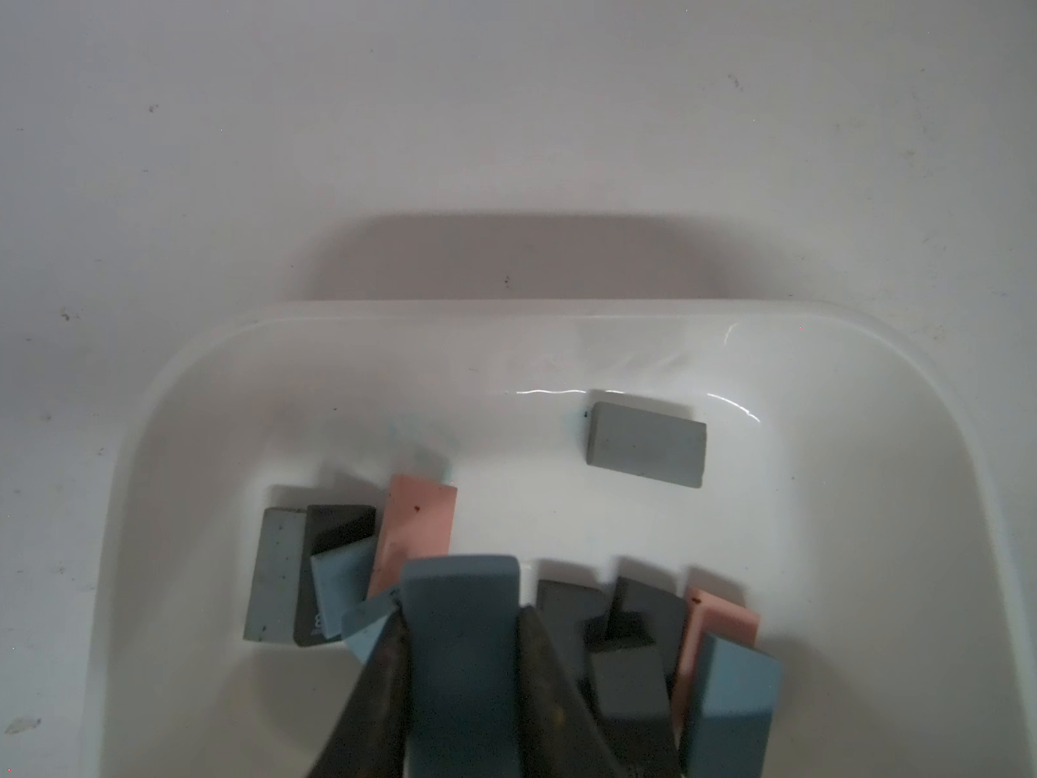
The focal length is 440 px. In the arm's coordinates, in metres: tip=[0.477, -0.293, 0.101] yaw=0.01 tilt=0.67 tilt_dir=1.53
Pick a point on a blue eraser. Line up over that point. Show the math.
Blue eraser: at (461, 672)
Spot straight below the gripper: (457, 627)
Gap right in the picture ≈ 0.001 m
Gap up in the picture ≈ -0.003 m
Picture right, in the arm's axes = (cos(yaw), sin(yaw)) = (cos(0.01), sin(0.01)) = (1.000, 0.010)
Picture up, in the arm's axes = (-sin(yaw), cos(yaw)) = (-0.010, 1.000)
Move = gap right × picture right + gap up × picture up = 0.001 × (1.000, 0.010) + (-0.003) × (-0.010, 1.000) = (0.001, -0.003) m
Target = tip + move = (0.477, -0.293) + (0.001, -0.003) = (0.478, -0.296) m
Length of the move = √(0.001² + (-0.003)²) = 0.003 m
Lined up to begin with (within 0.02 m)? 0.003 < 0.02, so yes
